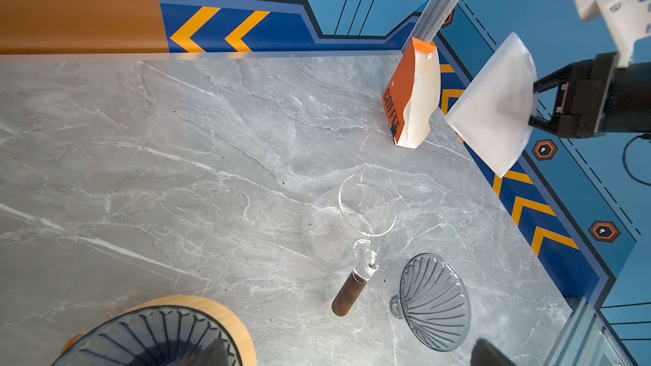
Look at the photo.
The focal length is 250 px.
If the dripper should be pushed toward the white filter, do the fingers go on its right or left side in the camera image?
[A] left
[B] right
A

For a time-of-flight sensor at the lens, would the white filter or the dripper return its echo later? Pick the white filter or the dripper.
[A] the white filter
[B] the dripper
A

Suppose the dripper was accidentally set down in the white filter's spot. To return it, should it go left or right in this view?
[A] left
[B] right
A

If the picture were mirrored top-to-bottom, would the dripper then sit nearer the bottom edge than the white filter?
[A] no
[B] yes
A

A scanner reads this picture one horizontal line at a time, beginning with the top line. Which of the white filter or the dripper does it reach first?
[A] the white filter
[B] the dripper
A

